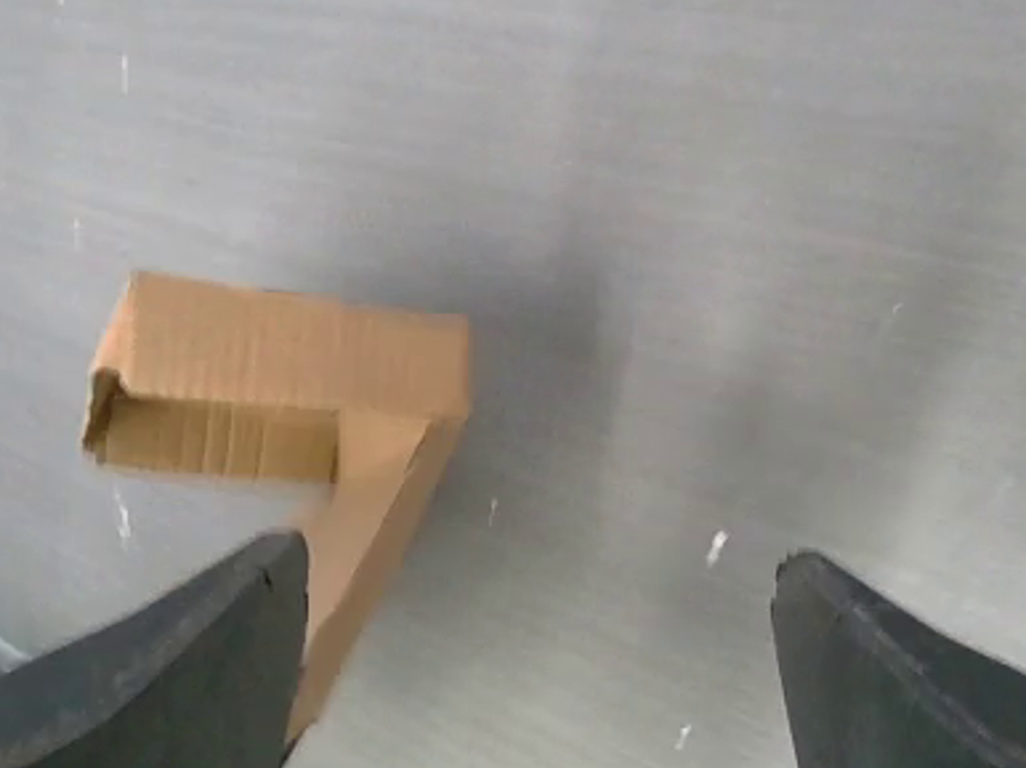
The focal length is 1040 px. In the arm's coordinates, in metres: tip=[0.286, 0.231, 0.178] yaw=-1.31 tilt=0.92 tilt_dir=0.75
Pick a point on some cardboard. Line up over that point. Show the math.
Cardboard: at (219, 381)
Where the gripper would land: (851, 461)
Gap right in the image ≈ -0.108 m
Gap up in the image ≈ 0.023 m
Image right, in the arm's axes = (cos(yaw), sin(yaw)) = (cos(-1.31), sin(-1.31)) = (0.258, -0.966)
Image up, in the arm's axes = (-sin(yaw), cos(yaw)) = (0.966, 0.258)
Move = gap right · image right + gap up · image up = -0.108 · (0.258, -0.966) + 0.023 · (0.966, 0.258) = (-0.006, 0.110) m
Target = tip + move = (0.286, 0.231) + (-0.006, 0.110) = (0.280, 0.341) m
Distance to move = √((-0.006)² + 0.110²) = 0.110 m
Lined up before moving (within 0.02 m)? 0.110 ≥ 0.02, so no
